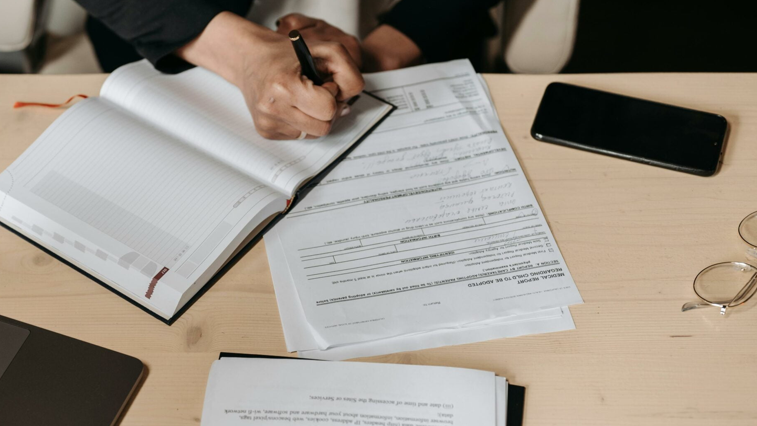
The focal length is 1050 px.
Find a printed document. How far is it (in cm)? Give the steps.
Position in the image: (420, 230)
Edge pixels: (288, 349), (511, 149)
Size in pixels = √((511 - 288)² + (349 - 149)²) = 300 px
Physical size ≈ 21.8 cm
Distance from the camera = focal length × physical size / size in pixels = 1050 × 21.8 / 300 = 76.3 cm
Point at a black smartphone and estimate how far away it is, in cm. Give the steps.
Position in the image: (631, 128)
Edge pixels: (538, 109), (722, 147)
Size in pixels = √((722 - 538)² + (147 - 109)²) = 188 px
Physical size ≈ 14.7 cm
Distance from the camera = focal length × physical size / size in pixels = 1050 × 14.7 / 188 = 82.1 cm
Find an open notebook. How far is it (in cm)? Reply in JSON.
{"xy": [161, 182], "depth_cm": 78.3}
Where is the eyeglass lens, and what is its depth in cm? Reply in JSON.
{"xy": [727, 283], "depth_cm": 73.2}
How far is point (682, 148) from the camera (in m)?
0.802
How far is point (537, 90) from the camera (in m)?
0.859
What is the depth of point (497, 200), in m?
0.784
